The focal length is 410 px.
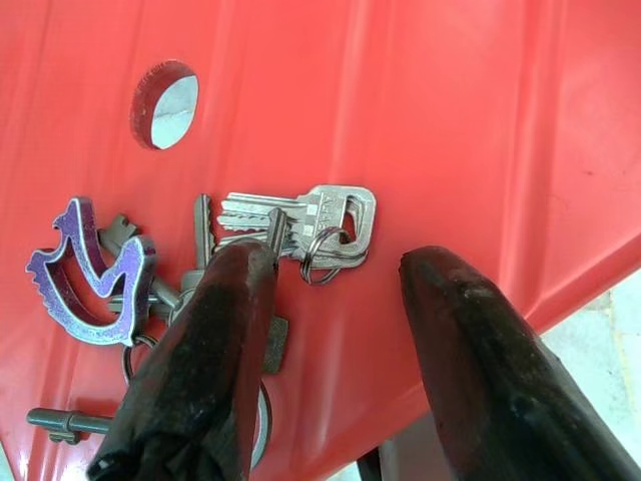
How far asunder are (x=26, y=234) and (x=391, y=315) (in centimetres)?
14.9

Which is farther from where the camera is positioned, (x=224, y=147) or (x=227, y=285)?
(x=224, y=147)

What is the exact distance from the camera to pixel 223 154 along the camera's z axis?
5.27 inches

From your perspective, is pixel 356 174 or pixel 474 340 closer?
pixel 474 340

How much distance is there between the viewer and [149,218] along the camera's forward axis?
5.53 inches

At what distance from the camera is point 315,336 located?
4.45 inches

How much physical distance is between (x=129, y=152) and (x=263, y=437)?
111 mm

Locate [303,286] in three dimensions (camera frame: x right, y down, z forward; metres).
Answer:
(-0.004, 0.016, 0.117)

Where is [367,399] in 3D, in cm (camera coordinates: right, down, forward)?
(1.4, 4.4, 10.5)

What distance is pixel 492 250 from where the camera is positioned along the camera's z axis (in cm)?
10.1

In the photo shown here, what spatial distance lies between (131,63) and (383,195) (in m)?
0.115

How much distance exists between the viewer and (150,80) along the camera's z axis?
15.3cm

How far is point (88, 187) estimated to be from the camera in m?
0.154

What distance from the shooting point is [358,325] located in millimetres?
109

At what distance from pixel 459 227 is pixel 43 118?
0.173 m

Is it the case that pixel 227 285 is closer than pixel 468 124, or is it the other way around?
pixel 227 285

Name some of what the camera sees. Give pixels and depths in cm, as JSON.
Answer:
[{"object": "keys", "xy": [291, 225], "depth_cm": 11.5}, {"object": "purple bird-shaped fob", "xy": [88, 269], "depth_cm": 13.3}]

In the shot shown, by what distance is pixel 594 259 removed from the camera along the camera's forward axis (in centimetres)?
9.5
